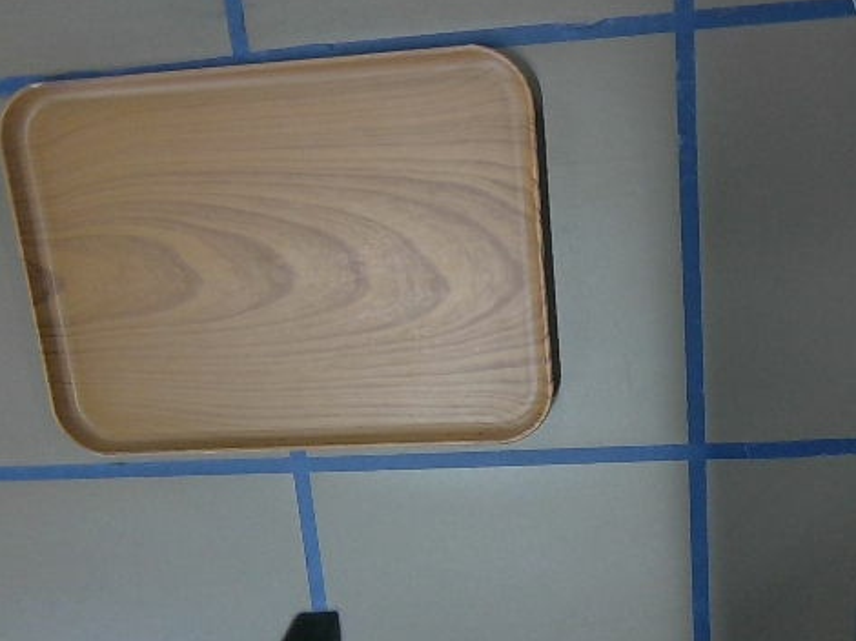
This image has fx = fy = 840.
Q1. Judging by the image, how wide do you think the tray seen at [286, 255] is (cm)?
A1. About 30.6 cm

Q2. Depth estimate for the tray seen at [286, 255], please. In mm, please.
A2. About 485 mm

